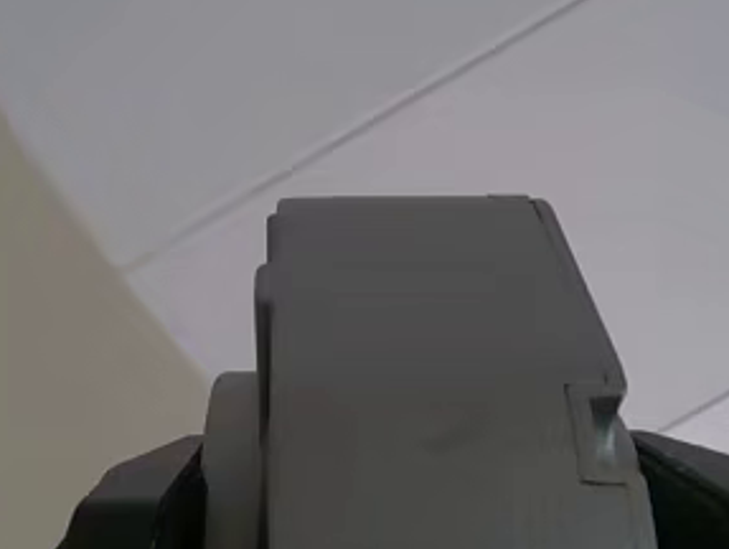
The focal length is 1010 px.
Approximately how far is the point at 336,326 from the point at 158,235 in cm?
58.2

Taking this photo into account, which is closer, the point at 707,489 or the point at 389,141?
the point at 707,489

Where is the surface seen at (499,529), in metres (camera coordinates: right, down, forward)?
(0.010, 0.019, 0.072)

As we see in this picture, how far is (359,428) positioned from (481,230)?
0.03m

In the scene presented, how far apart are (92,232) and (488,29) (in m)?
0.28

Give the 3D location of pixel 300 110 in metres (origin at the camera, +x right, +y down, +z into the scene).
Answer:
(-0.040, -0.101, 0.636)

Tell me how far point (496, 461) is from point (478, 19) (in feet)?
1.92

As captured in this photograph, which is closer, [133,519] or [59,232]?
[133,519]

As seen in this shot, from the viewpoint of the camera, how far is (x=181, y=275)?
2.188 ft

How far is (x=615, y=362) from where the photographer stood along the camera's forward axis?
8.4 cm

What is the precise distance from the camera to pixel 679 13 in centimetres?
64.3

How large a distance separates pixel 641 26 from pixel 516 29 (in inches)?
3.06

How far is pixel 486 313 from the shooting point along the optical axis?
3.48 inches

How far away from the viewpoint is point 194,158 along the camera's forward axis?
63.5cm

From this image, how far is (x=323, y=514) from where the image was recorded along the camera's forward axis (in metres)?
0.07

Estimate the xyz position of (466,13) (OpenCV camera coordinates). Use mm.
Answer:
(61, -157, 630)

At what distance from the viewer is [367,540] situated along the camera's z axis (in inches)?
2.80

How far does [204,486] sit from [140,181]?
0.57 m

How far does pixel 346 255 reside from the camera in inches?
3.80

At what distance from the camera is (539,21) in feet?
2.10
